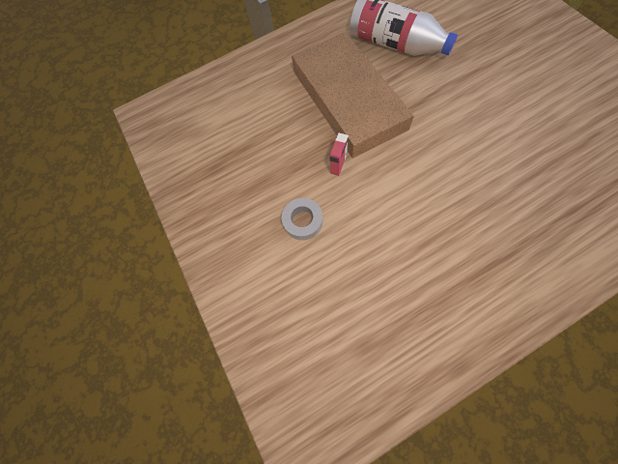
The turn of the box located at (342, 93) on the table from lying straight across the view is 63°.
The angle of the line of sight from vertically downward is 20°.
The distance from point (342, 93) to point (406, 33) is 15.0 cm.
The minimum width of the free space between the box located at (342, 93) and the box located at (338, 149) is 0.5 cm.
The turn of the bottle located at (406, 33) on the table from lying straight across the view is 30°.
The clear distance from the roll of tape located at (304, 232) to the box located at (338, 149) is 5.9 cm.
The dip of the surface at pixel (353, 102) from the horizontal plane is 0°.
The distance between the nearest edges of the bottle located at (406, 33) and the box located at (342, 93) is 1.7 cm.
